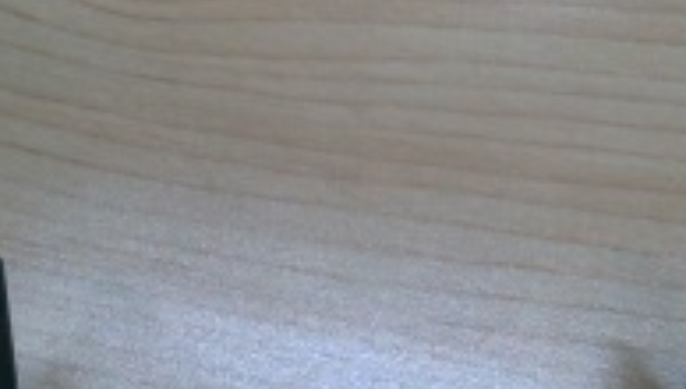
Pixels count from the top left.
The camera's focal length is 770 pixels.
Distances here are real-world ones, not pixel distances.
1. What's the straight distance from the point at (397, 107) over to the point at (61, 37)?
6.7 cm
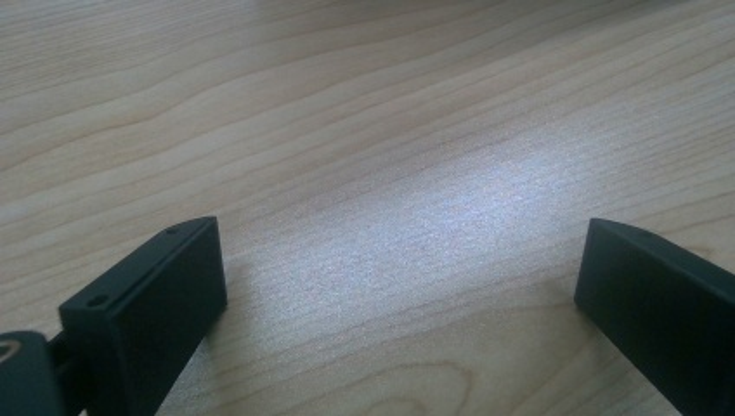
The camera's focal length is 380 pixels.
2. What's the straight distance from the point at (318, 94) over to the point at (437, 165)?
3.0 cm
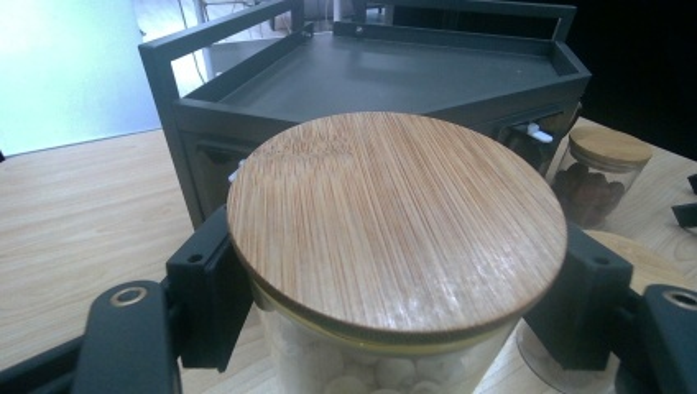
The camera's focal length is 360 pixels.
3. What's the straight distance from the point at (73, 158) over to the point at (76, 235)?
15.5 cm
